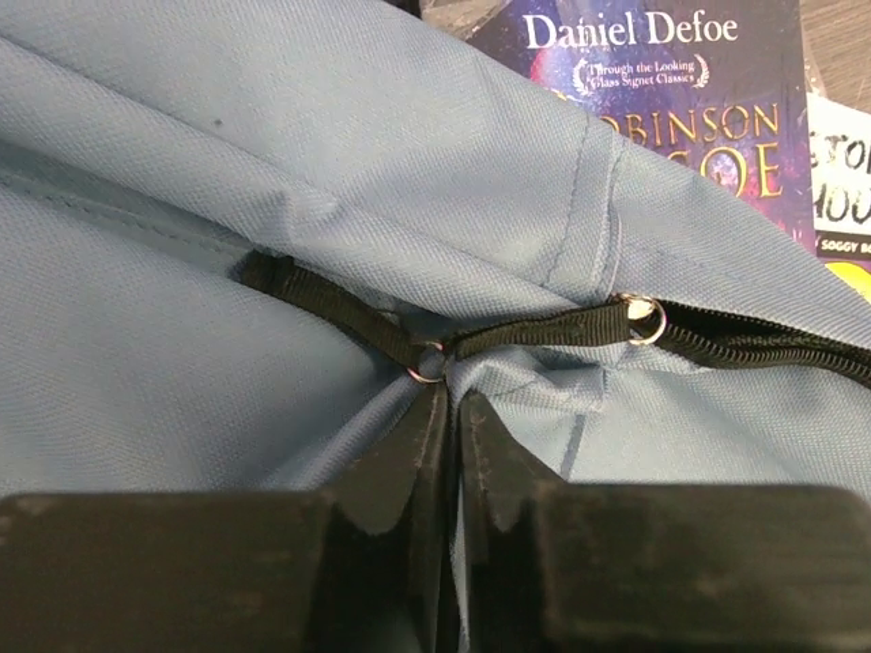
What is the distance that the fingertips are from the name Daniel Defoe located at 630,29?
[A] 11.9 inches [B] 5.8 inches

B

